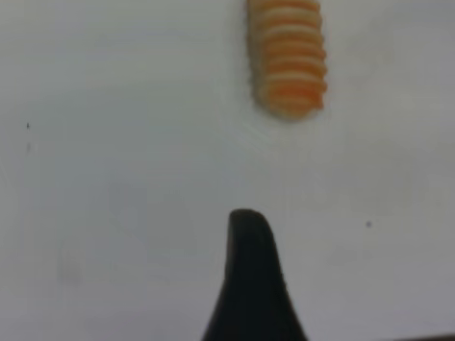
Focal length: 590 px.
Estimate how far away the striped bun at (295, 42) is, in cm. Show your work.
Real size: about 6.6 cm
Endpoints: (248, 47), (323, 40)
Apparent size = sqrt((323 - 248)^2 + (47 - 40)^2) = 75 px
Depth = focal length * real size / apparent size = 590 * 6.6 / 75 = 51.9 cm
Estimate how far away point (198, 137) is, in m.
0.514
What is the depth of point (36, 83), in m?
0.538
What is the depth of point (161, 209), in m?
0.488
